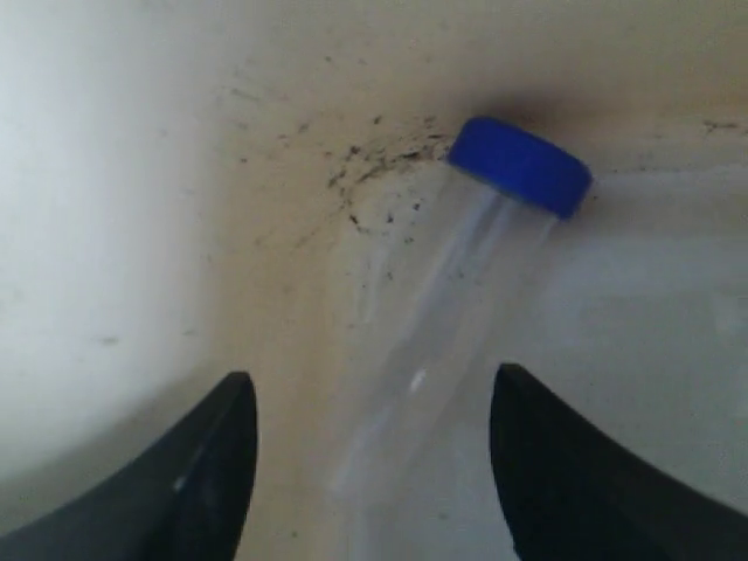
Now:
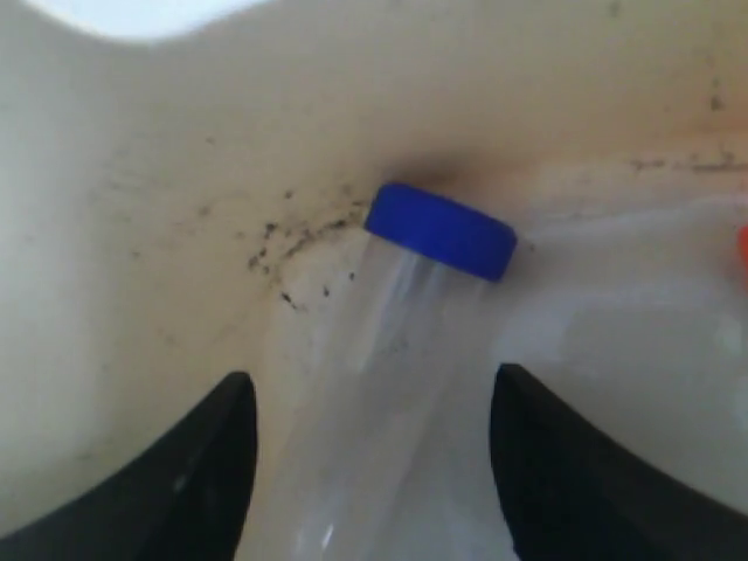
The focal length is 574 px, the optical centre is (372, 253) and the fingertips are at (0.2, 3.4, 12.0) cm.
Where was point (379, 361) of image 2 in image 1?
[437, 289]
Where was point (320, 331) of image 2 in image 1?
[380, 254]
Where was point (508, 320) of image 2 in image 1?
[564, 266]
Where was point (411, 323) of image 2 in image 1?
[474, 256]
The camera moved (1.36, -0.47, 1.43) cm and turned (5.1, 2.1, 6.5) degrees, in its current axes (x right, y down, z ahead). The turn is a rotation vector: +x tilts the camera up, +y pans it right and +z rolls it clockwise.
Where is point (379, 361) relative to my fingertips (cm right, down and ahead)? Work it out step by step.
Match in image 1: (437, 289)
Lens distortion: small
Without the rotation = (437, 289) rotated by (-5.1, -2.1, -6.5) degrees = (423, 334)
Parallax in x = 423 - 379 = 44 px
Pixels from centre = 423 - 372 = 51 px
Depth = (focal length * move right - pixels from centre * move ahead) / parallax = (574 * 1.36 - 51 * 1.43) / 44 = (780.64 - 72.93) / 44 = 707.71 / 44 = 16.1 cm
Right of the camera = (x - centre x) * depth / focal length = (379 - 372) * 16.1 / 574 = 0.2 cm
Down from the camera = (y - centre y) * depth / focal length = (361 - 253) * 16.1 / 574 = 3.0 cm
From the fingertips = (right, down, depth) - fingertips = (0.2, 3.0, 16.1) - (0.2, 3.4, 12.0) = (0.0, -0.4, 4.1) cm
Between the fingers? no
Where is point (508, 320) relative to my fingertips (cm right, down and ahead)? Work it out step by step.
Match in image 1: (564, 266)
Lens distortion: small
Without the rotation = (564, 266) rotated by (-5.1, -2.1, -6.5) degrees = (545, 296)
Parallax in x = 545 - 508 = 37 px
Pixels from centre = 545 - 372 = 173 px
Depth = (focal length * move right - pixels from centre * move ahead) / parallax = (574 * 1.36 - 173 * 1.43) / 37 = (780.64 - 247.39) / 37 = 533.25 / 37 = 14.4 cm
Right of the camera = (x - centre x) * depth / focal length = (508 - 372) * 14.4 / 574 = 3.4 cm
Down from the camera = (y - centre y) * depth / focal length = (320 - 253) * 14.4 / 574 = 1.7 cm
From the fingertips = (right, down, depth) - fingertips = (3.4, 1.7, 14.4) - (0.2, 3.4, 12.0) = (3.2, -1.7, 2.4) cm
Between the fingers? no
